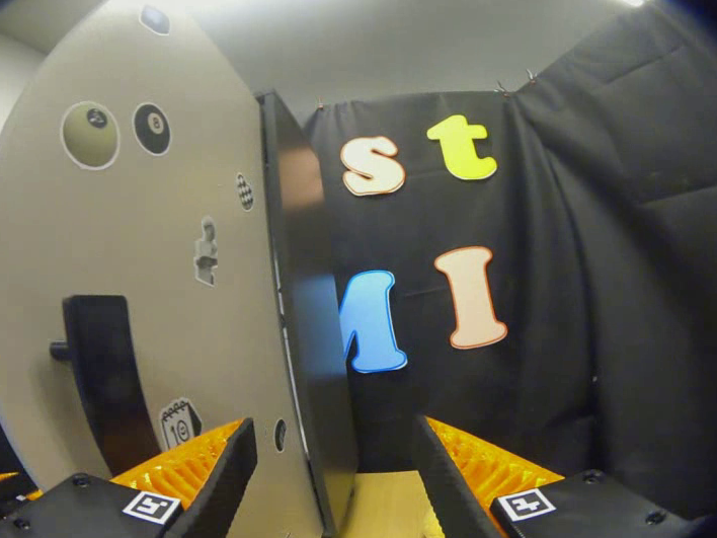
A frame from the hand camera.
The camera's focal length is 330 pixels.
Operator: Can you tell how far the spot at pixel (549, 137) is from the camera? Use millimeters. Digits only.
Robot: 886
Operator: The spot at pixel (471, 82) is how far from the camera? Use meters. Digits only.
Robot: 1.097
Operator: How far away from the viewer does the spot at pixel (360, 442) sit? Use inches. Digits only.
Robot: 33.6
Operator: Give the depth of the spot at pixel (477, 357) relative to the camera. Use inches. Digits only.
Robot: 34.3
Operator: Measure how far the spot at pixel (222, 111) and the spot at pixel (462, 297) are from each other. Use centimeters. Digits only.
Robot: 79.7
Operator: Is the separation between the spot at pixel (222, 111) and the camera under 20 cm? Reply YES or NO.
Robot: NO
